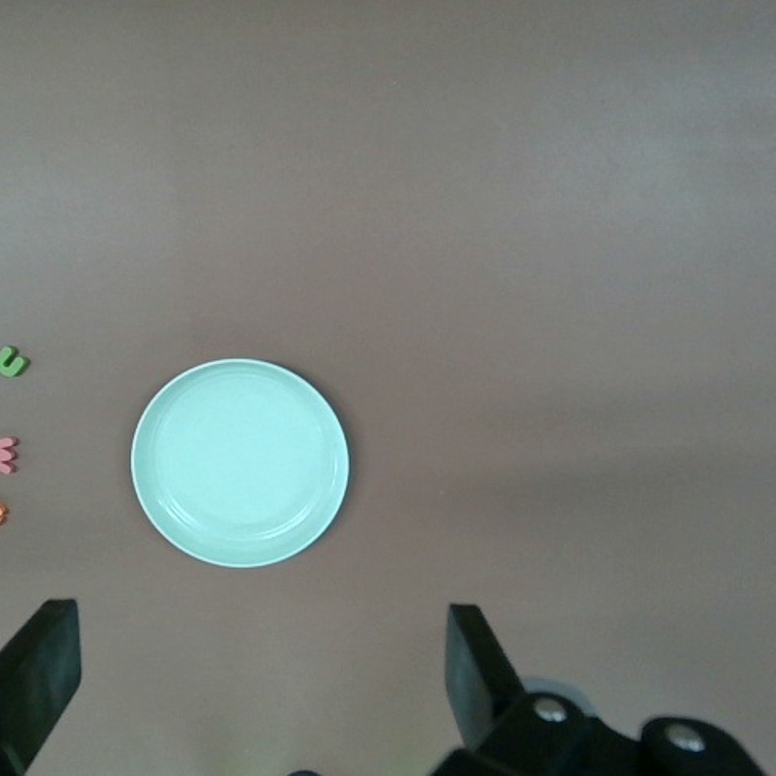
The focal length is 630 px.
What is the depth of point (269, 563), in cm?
61.5
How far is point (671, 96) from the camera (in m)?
0.534
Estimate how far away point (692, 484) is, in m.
0.597
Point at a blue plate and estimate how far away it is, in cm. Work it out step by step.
Position in the image: (238, 459)
Edge pixels: (131, 463), (348, 463)
Size in pixels = 348 − 131 = 217 px
Real size ≈ 19.9 cm
Distance from the camera = focal length × real size ÷ size in pixels = 630 × 19.9 ÷ 217 = 57.8 cm
